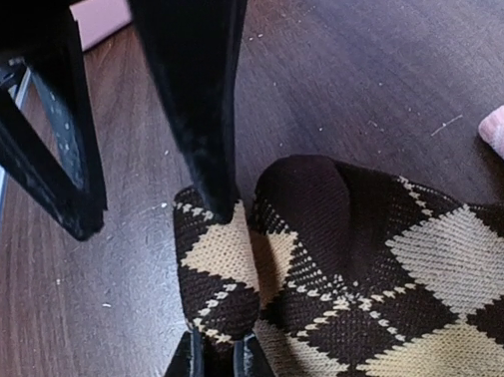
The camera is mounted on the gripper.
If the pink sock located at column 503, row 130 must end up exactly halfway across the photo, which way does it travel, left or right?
Left.
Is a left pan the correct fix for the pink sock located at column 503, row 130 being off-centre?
No.
